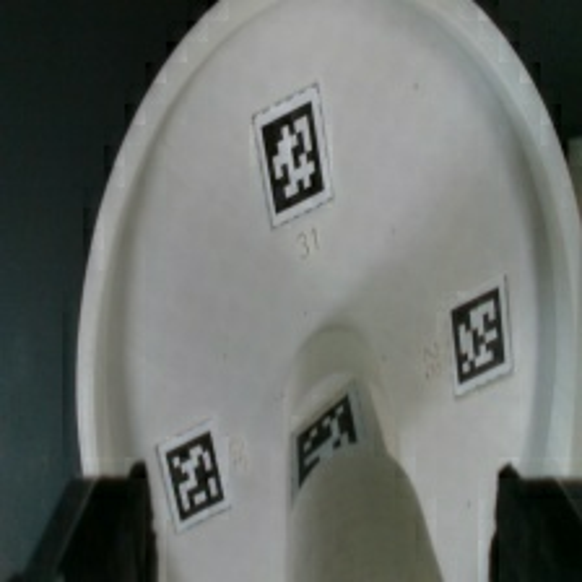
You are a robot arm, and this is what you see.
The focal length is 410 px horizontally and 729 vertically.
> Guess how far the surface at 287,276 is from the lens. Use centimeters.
16.9 centimeters
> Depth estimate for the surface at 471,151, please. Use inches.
6.4 inches
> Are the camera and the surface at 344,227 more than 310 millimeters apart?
No
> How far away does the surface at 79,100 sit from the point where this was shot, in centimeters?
15.7 centimeters
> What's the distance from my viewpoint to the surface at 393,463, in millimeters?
121 millimeters
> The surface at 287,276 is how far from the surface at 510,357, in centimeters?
9.9 centimeters
